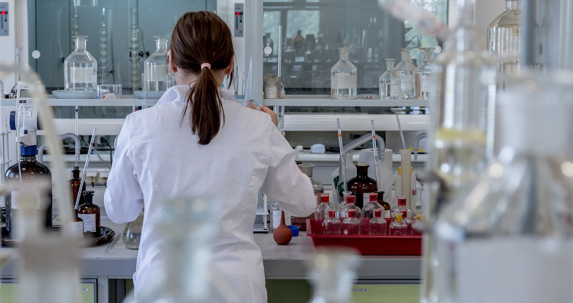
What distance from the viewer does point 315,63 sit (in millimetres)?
4312

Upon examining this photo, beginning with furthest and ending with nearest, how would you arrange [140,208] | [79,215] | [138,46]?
[138,46]
[79,215]
[140,208]

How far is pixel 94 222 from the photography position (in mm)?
2059

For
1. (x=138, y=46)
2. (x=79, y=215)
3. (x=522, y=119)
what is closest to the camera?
(x=522, y=119)

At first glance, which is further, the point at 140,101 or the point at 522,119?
the point at 140,101

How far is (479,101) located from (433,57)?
6.84 ft

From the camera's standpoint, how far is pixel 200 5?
4191 mm

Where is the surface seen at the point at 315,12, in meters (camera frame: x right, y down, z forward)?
(0.23, -1.09, 4.26)

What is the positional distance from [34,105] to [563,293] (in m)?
2.24

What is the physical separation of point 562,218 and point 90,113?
14.1 ft

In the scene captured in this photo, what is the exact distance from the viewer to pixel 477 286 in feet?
0.93

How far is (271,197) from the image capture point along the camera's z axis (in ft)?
5.72

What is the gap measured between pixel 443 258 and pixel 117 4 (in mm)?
4204

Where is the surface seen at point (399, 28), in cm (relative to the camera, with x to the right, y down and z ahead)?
(90, -98, 433)

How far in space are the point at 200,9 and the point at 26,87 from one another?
2.21m

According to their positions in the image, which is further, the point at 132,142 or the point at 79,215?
the point at 79,215

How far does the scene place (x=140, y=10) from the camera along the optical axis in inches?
163

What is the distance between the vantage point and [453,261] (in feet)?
0.96

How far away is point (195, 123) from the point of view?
149 centimetres

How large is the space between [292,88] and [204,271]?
162 inches

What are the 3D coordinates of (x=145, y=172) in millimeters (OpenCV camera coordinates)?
(-392, 57, 1515)

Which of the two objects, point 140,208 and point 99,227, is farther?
point 99,227

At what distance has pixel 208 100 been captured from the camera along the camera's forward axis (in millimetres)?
1531
